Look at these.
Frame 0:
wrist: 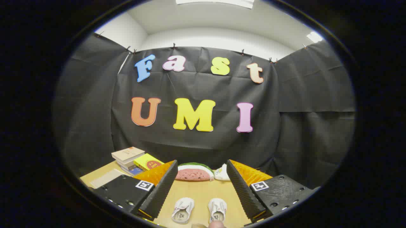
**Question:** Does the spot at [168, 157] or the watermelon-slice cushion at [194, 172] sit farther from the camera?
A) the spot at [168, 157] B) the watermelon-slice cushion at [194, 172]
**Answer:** A)

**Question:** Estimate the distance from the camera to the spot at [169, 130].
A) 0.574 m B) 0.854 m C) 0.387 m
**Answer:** B)

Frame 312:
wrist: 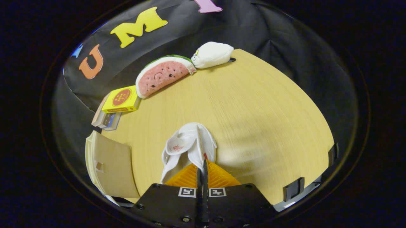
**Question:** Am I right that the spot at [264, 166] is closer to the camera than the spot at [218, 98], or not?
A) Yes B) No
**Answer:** A)

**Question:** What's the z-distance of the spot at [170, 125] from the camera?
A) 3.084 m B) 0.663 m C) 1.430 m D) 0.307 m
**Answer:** D)

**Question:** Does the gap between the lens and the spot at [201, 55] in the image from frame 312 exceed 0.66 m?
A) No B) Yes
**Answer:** A)

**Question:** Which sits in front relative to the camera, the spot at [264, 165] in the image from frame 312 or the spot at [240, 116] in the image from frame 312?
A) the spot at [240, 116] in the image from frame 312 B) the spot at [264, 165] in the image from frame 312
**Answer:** B)

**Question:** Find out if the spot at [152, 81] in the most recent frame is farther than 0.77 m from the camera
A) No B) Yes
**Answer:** A)

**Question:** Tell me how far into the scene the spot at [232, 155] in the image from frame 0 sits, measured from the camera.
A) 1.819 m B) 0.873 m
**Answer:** B)

